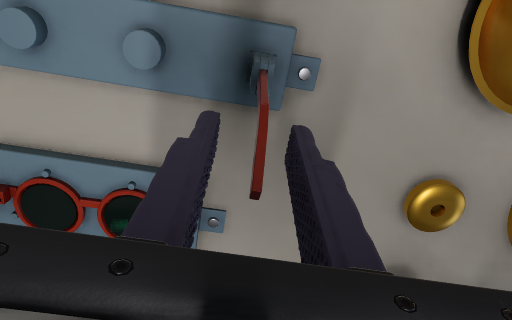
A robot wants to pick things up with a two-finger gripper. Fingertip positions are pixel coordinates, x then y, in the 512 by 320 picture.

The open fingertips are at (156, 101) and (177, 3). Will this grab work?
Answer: No

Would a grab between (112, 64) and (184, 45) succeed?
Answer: Yes

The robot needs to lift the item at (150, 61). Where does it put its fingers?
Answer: [[130, 13], [161, 82]]

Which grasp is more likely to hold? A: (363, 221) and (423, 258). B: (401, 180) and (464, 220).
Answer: B

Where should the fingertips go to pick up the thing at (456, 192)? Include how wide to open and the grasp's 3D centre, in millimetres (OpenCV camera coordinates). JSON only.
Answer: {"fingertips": [[396, 226], [468, 178]], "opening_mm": 71, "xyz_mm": [150, 37, 304]}

